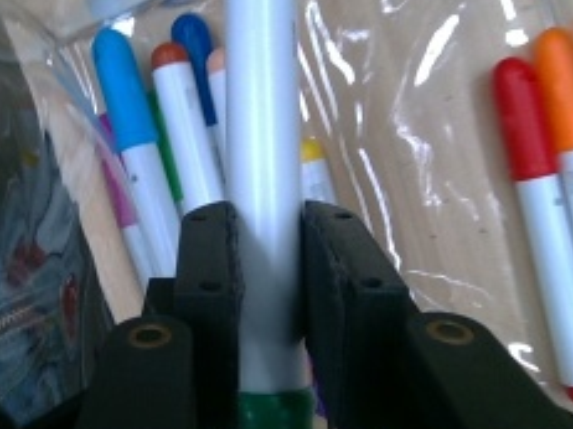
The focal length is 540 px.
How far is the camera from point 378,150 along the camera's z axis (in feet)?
0.749

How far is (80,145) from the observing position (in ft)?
0.741

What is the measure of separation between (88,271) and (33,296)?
43 millimetres

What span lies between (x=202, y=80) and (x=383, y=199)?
0.290ft

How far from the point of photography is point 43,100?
0.225m

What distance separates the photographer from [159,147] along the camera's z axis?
0.214 m

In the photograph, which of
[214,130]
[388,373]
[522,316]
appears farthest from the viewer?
[522,316]

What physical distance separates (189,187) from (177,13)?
0.077m

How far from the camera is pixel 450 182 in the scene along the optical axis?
23.0 centimetres

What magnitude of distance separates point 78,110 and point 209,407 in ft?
0.609

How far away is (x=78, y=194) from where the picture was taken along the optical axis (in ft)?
0.742

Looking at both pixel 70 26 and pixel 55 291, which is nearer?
pixel 70 26

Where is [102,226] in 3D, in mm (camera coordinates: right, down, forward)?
(-80, 5, 227)

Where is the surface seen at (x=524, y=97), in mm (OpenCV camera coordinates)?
(88, -44, 213)

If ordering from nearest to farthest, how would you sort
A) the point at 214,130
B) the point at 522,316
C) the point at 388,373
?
1. the point at 388,373
2. the point at 214,130
3. the point at 522,316

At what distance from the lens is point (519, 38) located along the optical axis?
228 millimetres

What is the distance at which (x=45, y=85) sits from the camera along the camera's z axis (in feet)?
0.736

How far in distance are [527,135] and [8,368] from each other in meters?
0.247

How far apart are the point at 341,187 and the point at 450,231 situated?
0.048 meters

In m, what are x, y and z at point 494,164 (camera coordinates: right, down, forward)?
(0.083, -0.020, 0.230)

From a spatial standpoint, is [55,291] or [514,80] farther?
[55,291]

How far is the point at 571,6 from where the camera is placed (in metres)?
0.228

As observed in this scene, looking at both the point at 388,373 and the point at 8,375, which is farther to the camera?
the point at 8,375
